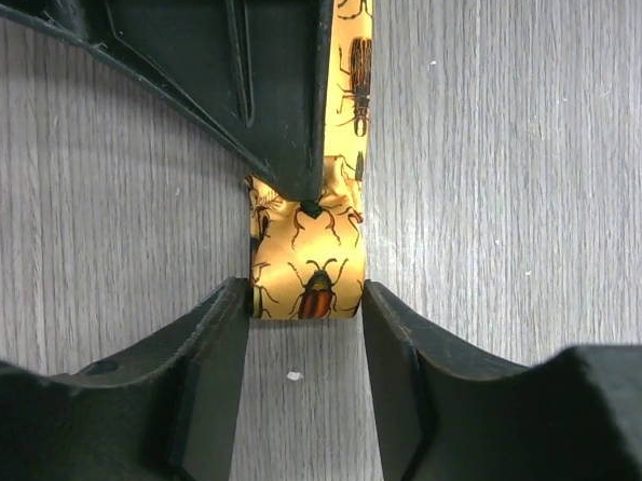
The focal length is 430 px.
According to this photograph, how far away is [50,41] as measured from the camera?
14.9 cm

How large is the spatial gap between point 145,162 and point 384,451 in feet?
0.408

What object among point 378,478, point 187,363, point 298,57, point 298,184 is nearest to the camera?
point 187,363

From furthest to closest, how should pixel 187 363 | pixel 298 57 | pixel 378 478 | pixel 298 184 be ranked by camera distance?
pixel 378 478 → pixel 298 184 → pixel 298 57 → pixel 187 363

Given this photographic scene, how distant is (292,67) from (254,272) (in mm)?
62

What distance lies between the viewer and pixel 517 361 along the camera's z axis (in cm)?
17.3

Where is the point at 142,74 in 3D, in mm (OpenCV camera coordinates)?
(-46, -43, 108)

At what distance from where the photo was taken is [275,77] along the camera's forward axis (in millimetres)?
115

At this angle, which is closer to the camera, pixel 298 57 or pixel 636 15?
pixel 298 57

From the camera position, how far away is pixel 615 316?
0.586 ft

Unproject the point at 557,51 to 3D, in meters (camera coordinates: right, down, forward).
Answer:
(0.097, -0.078, 0.174)

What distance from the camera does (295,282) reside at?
0.134 meters

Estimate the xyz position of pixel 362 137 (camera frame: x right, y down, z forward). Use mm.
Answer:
(15, -37, 152)

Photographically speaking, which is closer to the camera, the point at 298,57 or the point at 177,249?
the point at 298,57

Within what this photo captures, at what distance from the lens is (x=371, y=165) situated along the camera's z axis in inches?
6.47

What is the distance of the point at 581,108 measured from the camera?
175 millimetres

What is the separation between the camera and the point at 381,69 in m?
0.164

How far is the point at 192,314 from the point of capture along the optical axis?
10.8cm

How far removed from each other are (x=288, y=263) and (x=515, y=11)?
5.49 inches

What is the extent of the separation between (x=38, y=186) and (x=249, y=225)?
77 millimetres

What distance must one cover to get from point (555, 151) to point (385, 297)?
4.16 inches

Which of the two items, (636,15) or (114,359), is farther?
(636,15)

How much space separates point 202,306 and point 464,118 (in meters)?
0.124
